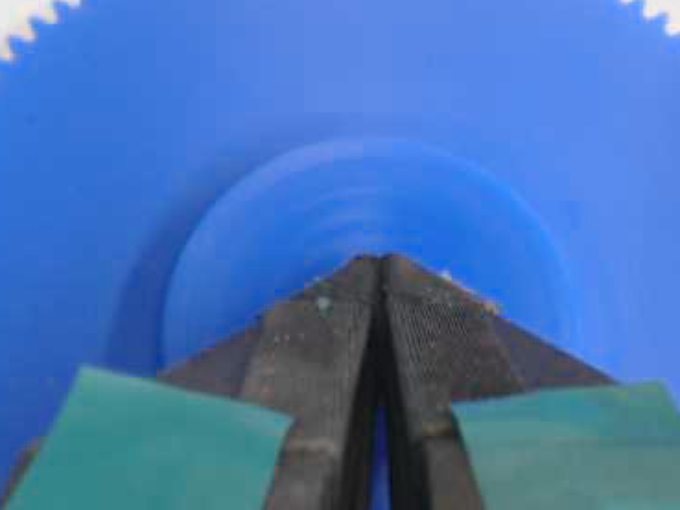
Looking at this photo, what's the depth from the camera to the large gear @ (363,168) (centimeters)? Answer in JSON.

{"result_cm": 15.6}

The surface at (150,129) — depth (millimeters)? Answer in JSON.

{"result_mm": 156}

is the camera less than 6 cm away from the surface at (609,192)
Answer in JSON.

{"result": false}

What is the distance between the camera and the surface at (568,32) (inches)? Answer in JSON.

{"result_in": 6.3}

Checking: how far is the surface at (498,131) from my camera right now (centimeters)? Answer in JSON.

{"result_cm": 15.8}

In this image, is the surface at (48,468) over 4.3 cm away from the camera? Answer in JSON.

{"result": true}

